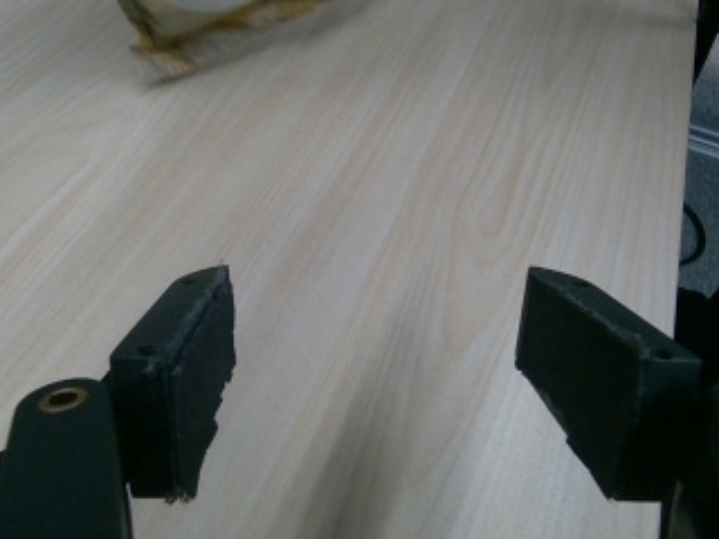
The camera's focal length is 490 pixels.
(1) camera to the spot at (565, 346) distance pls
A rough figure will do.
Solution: Depth: 9 cm.
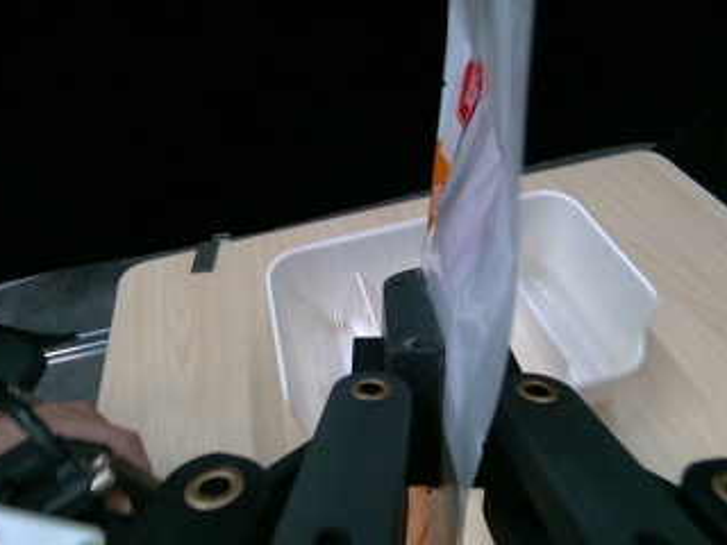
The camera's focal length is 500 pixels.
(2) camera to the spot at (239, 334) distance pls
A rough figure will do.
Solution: Depth: 43 cm.
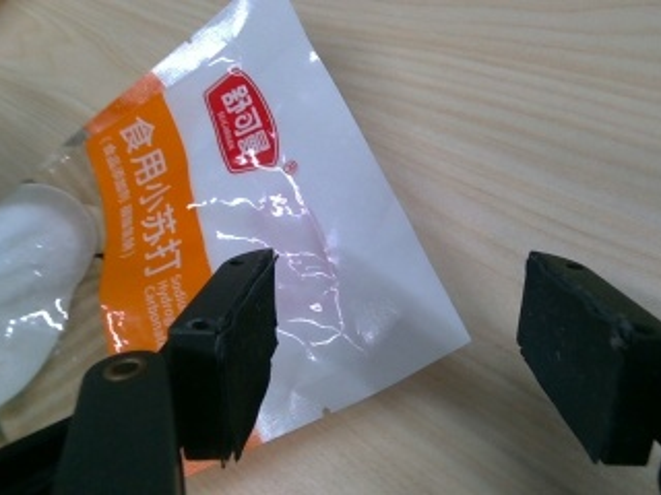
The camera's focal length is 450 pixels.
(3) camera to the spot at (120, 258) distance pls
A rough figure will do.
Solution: Depth: 15 cm.
